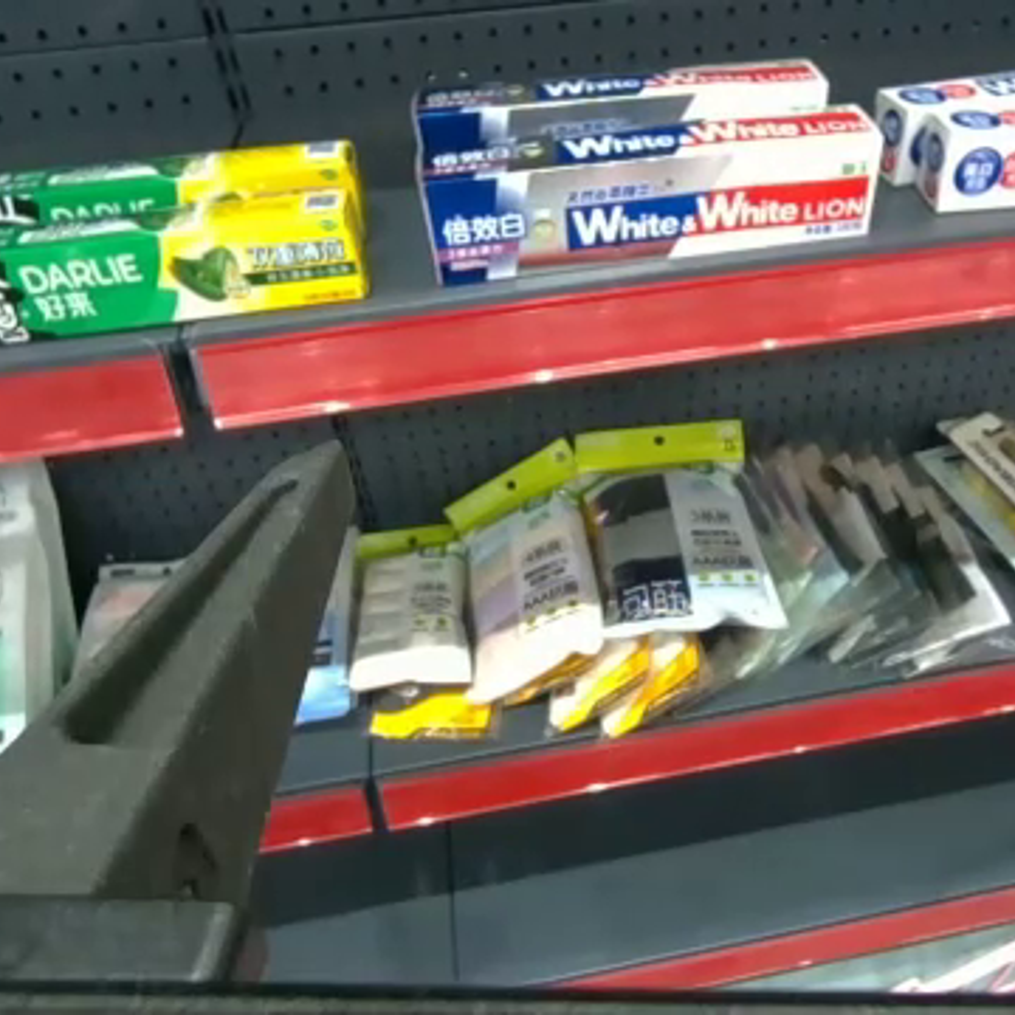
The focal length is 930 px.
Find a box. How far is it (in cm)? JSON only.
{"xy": [717, 184], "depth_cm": 46.0}
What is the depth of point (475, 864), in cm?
109.6
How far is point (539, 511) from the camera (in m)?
0.83
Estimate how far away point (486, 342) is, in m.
0.47
